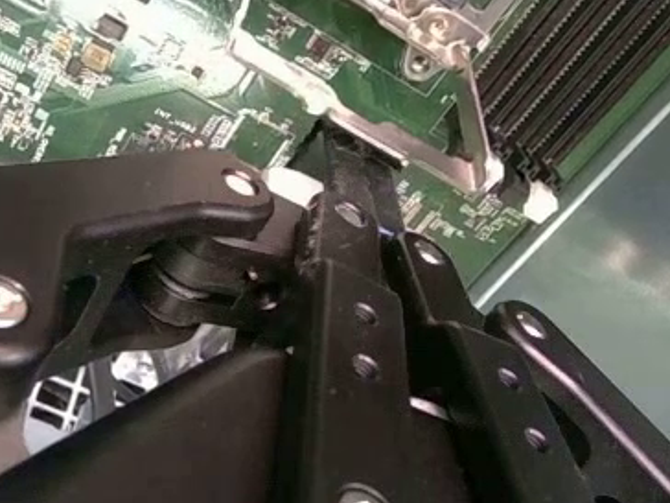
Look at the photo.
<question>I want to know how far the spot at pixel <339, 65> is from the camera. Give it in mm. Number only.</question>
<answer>200</answer>
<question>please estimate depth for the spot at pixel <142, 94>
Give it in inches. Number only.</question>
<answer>7.9</answer>
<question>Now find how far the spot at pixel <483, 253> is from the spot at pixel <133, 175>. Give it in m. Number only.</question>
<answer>0.161</answer>
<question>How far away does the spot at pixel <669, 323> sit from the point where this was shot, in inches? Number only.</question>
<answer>7.0</answer>
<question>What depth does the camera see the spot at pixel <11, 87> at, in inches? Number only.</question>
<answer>7.7</answer>
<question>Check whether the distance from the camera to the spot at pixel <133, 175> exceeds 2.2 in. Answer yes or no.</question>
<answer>Yes.</answer>
